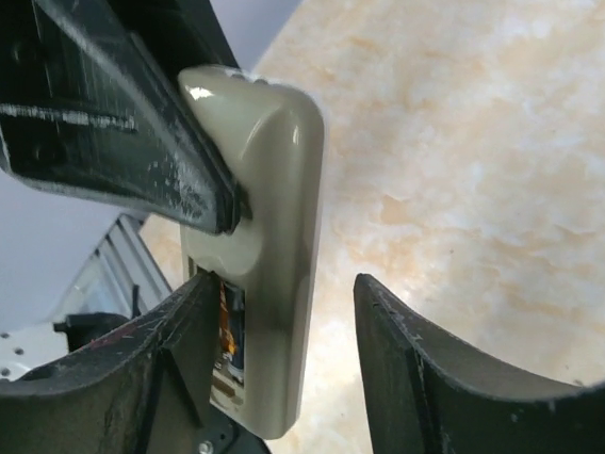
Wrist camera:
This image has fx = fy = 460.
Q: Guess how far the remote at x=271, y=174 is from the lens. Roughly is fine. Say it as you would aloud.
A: Eleven centimetres
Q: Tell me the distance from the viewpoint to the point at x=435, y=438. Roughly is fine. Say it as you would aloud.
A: Seven centimetres
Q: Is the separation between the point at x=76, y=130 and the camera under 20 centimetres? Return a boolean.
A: True
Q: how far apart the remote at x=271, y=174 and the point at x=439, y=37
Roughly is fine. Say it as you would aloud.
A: Forty-two centimetres
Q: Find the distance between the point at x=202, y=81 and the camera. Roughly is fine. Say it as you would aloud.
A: Twelve centimetres
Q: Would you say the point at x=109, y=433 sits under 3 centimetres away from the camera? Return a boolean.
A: False
